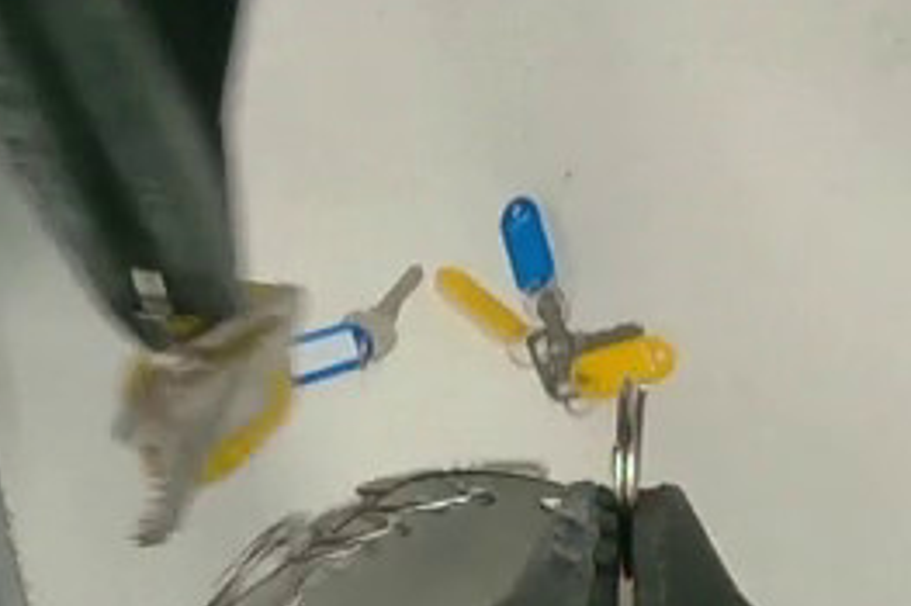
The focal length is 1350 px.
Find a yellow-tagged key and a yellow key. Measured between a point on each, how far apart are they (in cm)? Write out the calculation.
Yellow-tagged key: at (649, 358), depth ≈ 59.3 cm
Yellow key: at (455, 282), depth ≈ 60.0 cm
Gap in the image plane ≈ 9.3 cm
Depth gap = 60.0 - 59.3 = 0.7 cm
Distance = sqrt(gap in the image plane^2 + depth gap^2) = sqrt(9.3^2 + 0.7^2) = 9.3 cm
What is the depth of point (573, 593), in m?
0.107
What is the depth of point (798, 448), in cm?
58.9
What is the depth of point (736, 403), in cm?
59.6
